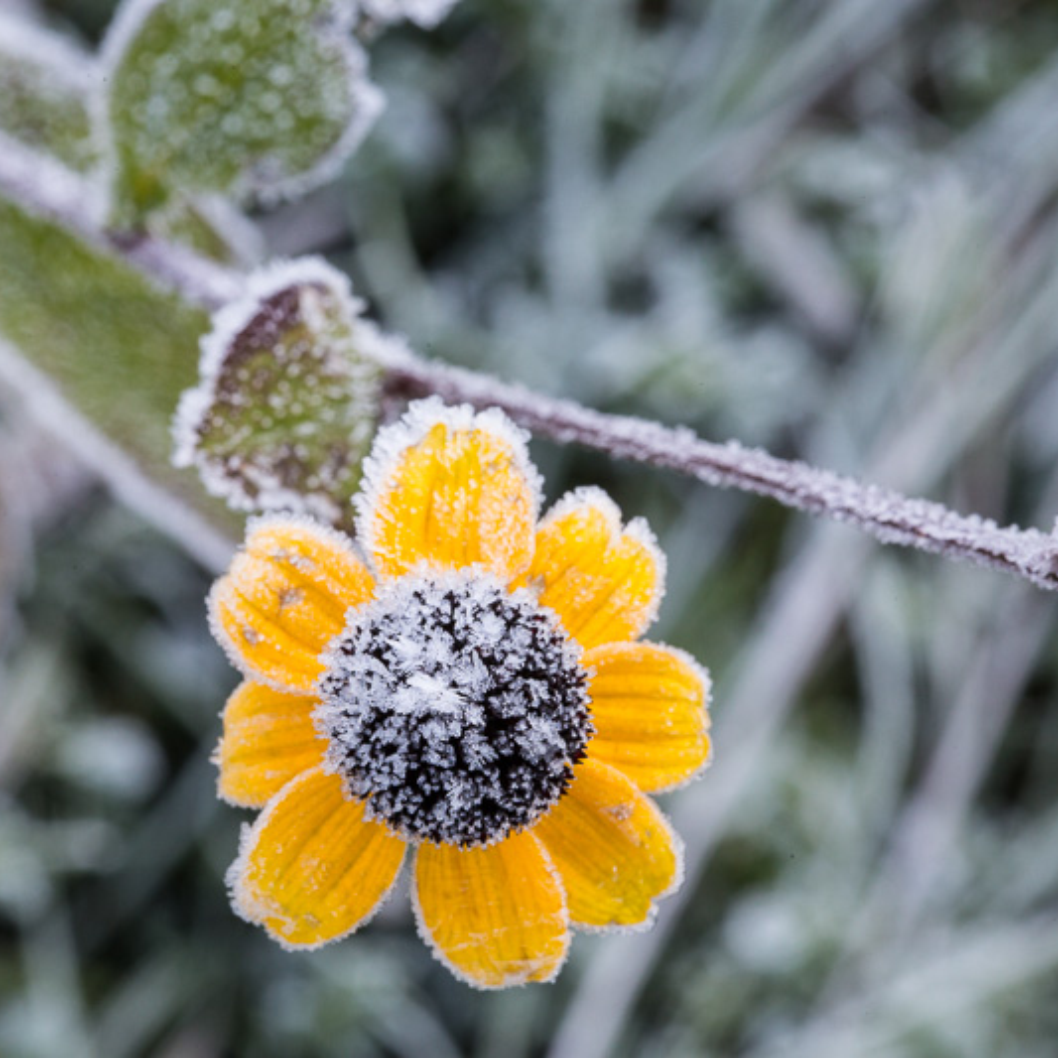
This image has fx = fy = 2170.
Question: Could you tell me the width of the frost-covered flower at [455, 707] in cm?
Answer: 3.2 cm

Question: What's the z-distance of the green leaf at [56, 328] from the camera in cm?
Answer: 15.0 cm

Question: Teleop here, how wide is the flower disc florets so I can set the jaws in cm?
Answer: 1.4 cm

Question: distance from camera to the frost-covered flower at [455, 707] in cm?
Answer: 11.4 cm

